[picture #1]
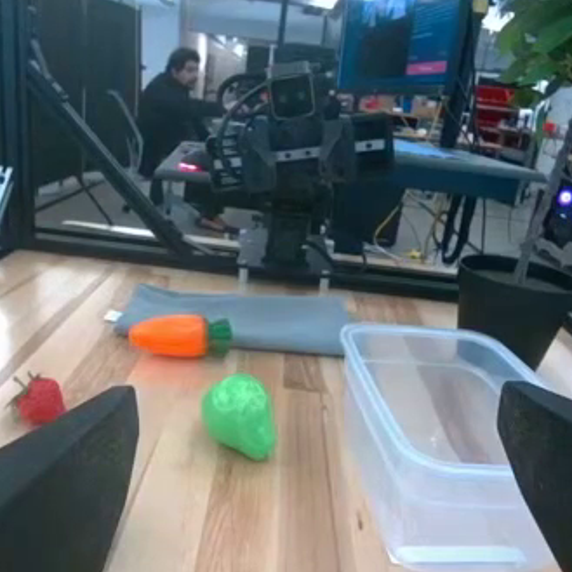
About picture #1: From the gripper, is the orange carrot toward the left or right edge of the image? left
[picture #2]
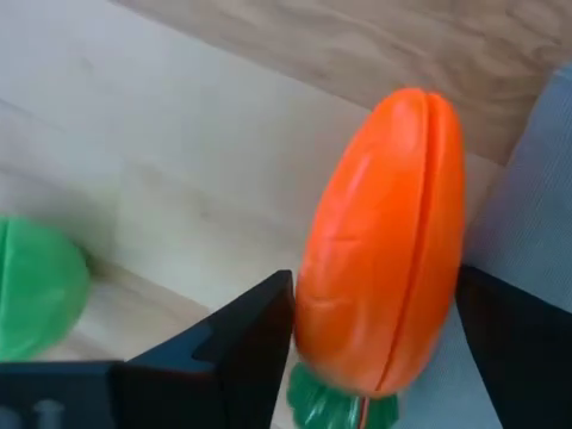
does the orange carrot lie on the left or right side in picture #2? right
